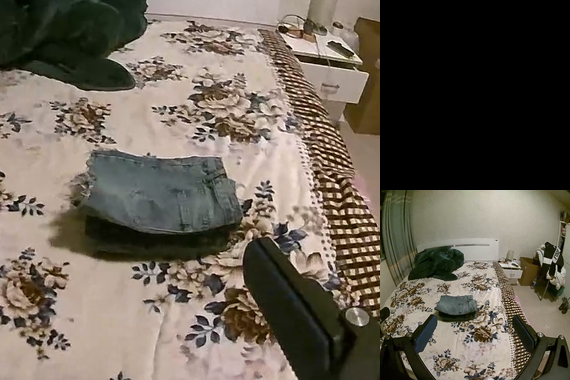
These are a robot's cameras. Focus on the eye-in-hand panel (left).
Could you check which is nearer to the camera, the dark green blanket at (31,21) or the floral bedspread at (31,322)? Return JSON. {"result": "floral bedspread"}
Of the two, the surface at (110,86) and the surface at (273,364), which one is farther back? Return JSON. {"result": "surface at (110,86)"}
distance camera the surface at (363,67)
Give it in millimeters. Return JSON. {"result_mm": 1881}
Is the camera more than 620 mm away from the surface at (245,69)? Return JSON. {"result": true}
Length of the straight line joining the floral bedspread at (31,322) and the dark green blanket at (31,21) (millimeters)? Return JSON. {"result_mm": 1033}
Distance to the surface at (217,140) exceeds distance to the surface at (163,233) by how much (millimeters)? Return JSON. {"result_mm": 401}
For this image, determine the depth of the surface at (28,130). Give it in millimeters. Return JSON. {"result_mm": 1022}
